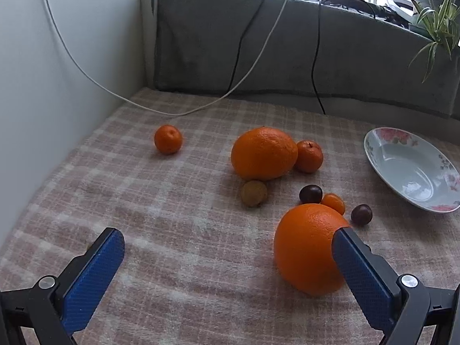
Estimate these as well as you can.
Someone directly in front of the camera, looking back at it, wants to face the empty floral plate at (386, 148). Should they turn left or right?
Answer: left
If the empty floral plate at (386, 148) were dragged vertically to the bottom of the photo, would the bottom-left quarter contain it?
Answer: no
